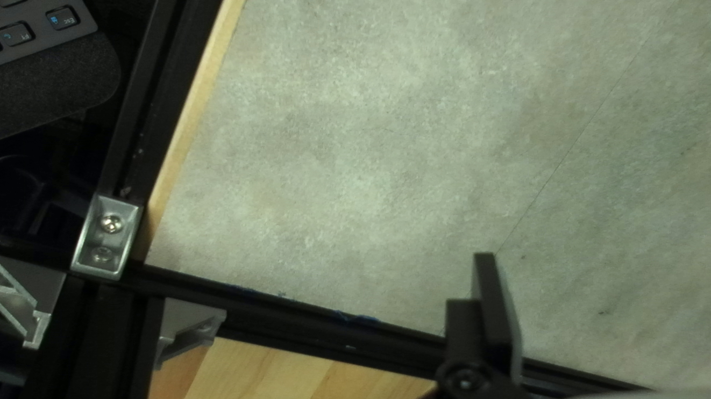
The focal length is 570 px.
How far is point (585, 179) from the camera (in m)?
0.312
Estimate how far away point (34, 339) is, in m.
0.240
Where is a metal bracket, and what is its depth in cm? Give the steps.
Pixel: (113, 215)
Edges: (94, 275), (119, 200)
Size in the image = √((119 - 94)² + (275 - 200)²) = 79 px
Physical size ≈ 3.4 cm
Distance from the camera = focal length · physical size / size in the image = 570 · 3.4 / 79 = 24.5 cm
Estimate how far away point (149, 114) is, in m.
0.235
